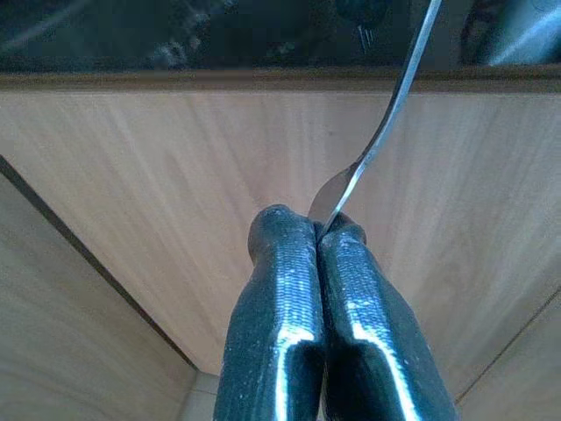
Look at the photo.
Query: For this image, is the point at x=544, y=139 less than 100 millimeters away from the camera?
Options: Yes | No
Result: No
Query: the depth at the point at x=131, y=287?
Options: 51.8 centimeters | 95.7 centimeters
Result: 51.8 centimeters
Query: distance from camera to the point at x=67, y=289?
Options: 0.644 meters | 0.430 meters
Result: 0.430 meters
